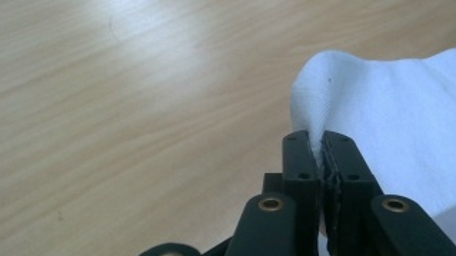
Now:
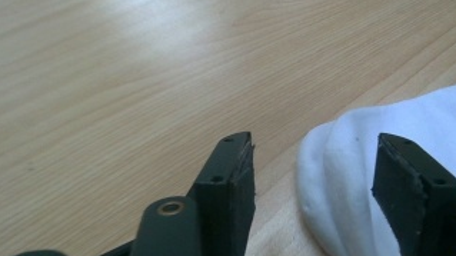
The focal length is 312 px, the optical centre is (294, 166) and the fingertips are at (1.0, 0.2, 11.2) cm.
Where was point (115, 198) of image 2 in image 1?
[141, 245]
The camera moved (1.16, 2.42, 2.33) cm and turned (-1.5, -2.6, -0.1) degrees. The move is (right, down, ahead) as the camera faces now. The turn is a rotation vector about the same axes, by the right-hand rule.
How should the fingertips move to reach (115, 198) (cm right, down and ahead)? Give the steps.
Match in image 1: (141, 245)
Lens distortion: small
With the camera's turn undone = (141, 245) rotated by (1.5, 2.6, 0.1) degrees = (159, 235)
Parallax in x = 159 - 115 = 44 px
Pixels from centre = 159 - 294 = -135 px
Depth = (focal length * move right - pixels from centre * move ahead) / parallax = (312 * 1.16 - (-135) * 2.33) / 44 = (361.92 - (-314.55)) / 44 = 676.47 / 44 = 15.4 cm
Right of the camera ≈ -9.0 cm
Down from the camera ≈ 1.6 cm
Offset = (right, down, depth) - fingertips = (-9.0, 1.6, 15.4) - (1.0, 0.2, 11.2) = (-10.0, 1.4, 4.2) cm
Between the fingers? no
